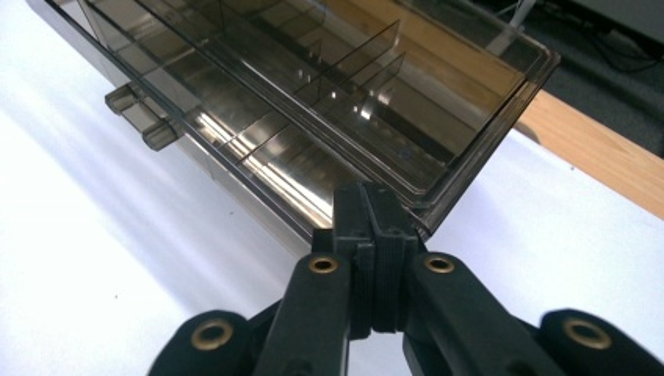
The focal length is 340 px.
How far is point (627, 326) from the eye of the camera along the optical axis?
215mm

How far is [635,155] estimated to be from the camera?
1.057 ft

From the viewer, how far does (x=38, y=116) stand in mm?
230

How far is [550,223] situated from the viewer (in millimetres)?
246

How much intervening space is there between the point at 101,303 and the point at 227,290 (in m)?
0.065

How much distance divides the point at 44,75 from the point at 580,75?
5.964ft

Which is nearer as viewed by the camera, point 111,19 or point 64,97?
point 111,19

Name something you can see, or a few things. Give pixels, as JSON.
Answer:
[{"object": "box", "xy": [313, 86]}]

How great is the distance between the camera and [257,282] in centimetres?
19.6

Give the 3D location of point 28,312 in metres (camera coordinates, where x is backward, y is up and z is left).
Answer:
(-0.173, -0.064, 0.155)

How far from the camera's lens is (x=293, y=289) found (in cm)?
6.4

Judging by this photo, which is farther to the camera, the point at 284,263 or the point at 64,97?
the point at 64,97

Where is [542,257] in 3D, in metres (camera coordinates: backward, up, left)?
(-0.230, -0.048, -0.144)

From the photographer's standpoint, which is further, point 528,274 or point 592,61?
point 592,61

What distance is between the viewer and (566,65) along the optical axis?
1.490 meters

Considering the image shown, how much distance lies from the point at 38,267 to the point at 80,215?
3.3 centimetres

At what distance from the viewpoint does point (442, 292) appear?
0.063m

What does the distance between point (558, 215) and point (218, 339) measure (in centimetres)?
26.9
